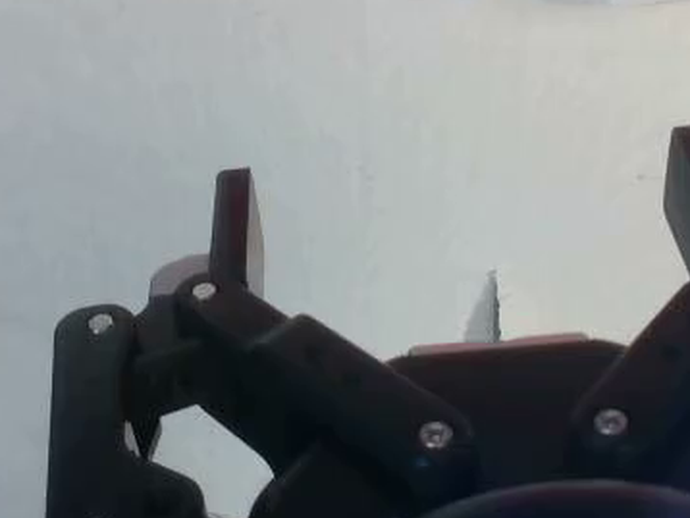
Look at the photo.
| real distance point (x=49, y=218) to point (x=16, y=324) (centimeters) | 9 |
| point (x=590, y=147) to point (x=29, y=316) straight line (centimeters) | 35 |
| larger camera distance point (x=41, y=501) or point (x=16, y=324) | point (x=41, y=501) |
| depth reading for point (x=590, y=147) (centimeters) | 65 |
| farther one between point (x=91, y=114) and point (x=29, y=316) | point (x=29, y=316) |
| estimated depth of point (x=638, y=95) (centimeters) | 62 |
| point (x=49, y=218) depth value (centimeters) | 68 |
